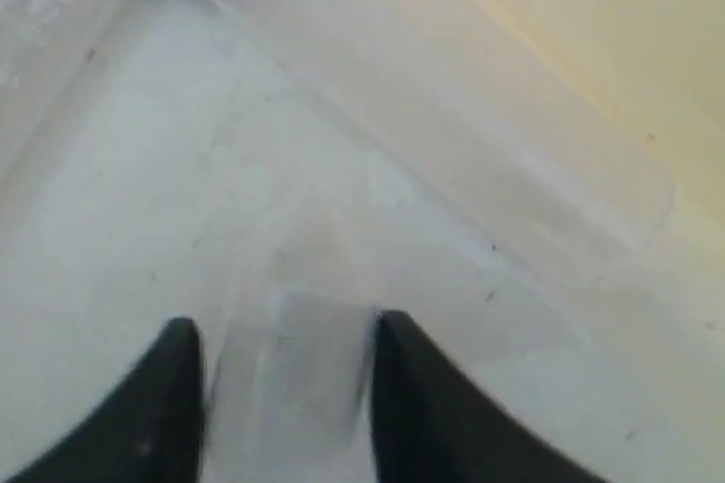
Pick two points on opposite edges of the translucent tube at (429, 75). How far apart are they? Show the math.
Real size ≈ 3.1 cm
Edge pixels: (375, 140), (484, 11)
Size in pixels = √((484 − 375)² + (140 − 11)²) = 169 px
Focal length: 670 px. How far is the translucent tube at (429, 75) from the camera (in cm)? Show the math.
Distance from the camera = focal length × real size ÷ size in pixels = 670 × 3.1 ÷ 169 = 12.3 cm
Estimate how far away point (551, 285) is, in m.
0.134
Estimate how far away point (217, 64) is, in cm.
13.4
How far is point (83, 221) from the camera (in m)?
0.140
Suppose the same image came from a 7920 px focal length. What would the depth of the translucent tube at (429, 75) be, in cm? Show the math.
Distance from the camera = focal length × real size ÷ size in pixels = 7920 × 3.1 ÷ 169 = 145.3 cm
